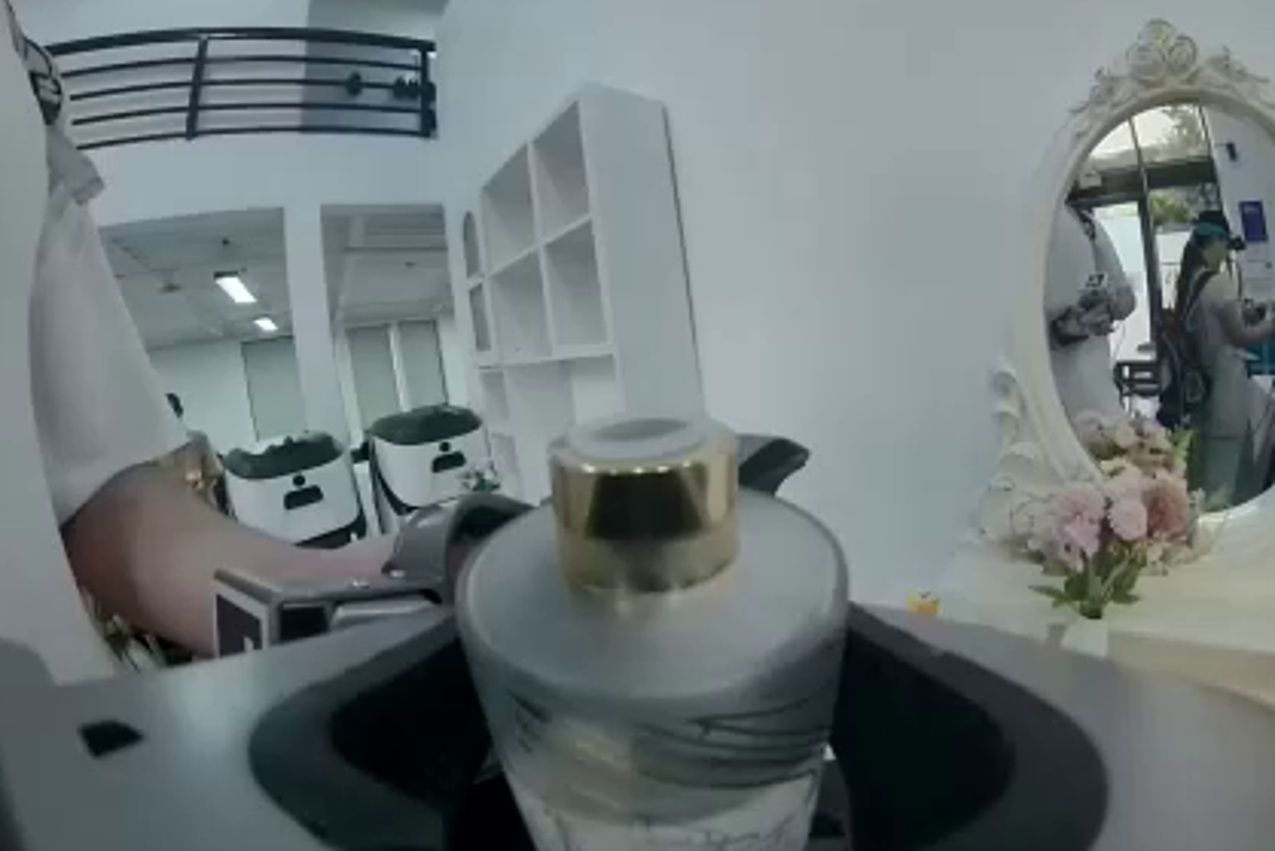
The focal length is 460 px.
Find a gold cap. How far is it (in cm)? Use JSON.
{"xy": [645, 489], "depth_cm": 5.9}
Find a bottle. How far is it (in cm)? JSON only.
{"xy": [651, 635], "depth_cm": 6.1}
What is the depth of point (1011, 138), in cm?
51.3
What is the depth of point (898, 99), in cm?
63.8
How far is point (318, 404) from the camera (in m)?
2.175
